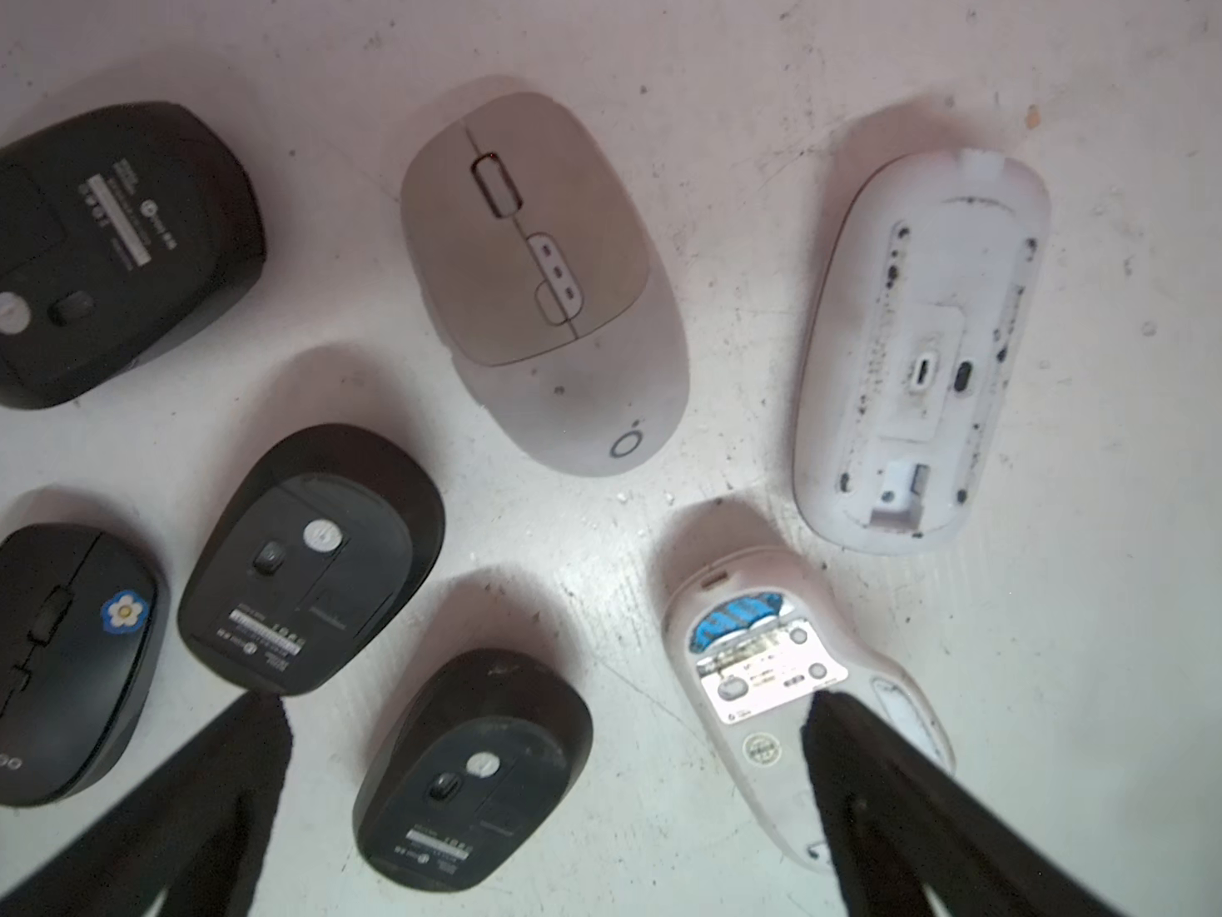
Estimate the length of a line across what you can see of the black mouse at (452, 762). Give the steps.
True size ~ 5.7 cm
Endpoints: (398, 722), (538, 825)
Apparent size = sqrt((538 - 398)**2 + (825 - 722)**2) = 174 px
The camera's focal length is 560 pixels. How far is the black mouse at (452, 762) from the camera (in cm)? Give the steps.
Distance = focal length * true size / apparent size = 560 * 5.7 / 174 = 18.3 cm
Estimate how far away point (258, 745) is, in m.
0.092
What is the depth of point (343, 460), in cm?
16.2
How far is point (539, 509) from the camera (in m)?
0.193
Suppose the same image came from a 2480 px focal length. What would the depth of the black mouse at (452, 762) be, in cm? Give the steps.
Distance = focal length * true size / apparent size = 2480 * 5.7 / 174 = 81.2 cm
